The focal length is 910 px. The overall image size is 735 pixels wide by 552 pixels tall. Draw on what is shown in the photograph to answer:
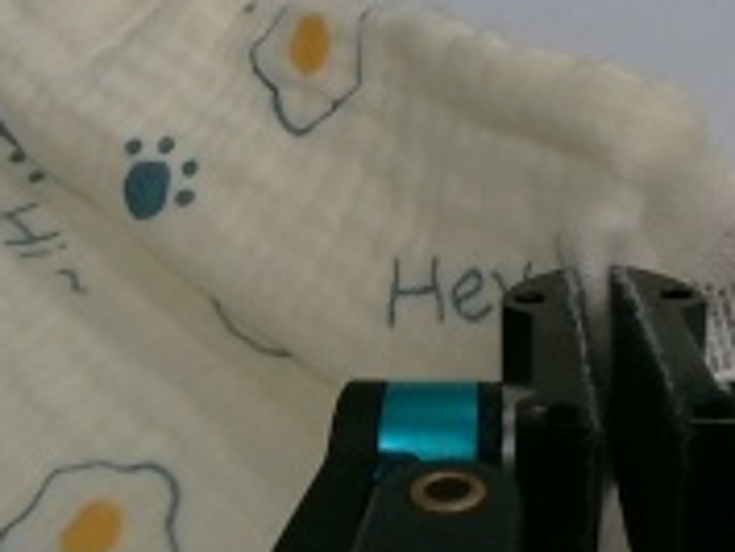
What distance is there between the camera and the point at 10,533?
0.496 feet

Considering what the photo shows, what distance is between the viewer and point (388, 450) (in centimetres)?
8.1

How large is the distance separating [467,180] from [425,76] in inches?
0.68

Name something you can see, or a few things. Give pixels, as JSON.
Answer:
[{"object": "cloth", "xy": [139, 130]}]

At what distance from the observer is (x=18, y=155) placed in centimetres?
20.9

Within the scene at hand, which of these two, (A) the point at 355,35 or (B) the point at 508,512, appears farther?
(A) the point at 355,35

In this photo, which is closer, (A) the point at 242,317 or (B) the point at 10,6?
(A) the point at 242,317

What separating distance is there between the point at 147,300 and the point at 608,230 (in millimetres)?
104

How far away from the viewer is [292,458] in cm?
15.0

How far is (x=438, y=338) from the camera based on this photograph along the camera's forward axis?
0.360 ft

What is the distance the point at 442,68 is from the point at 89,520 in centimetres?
9.1

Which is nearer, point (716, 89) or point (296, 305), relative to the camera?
point (296, 305)

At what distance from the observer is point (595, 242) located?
98 millimetres

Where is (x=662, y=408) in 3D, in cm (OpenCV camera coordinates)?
(2.6, 1.2, 7.7)

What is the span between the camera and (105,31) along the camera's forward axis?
0.197 m

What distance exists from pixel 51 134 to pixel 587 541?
0.465 feet

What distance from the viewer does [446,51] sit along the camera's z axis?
11.6 cm

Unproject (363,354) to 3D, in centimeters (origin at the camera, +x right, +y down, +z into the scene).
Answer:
(0.0, 1.0, 11.5)
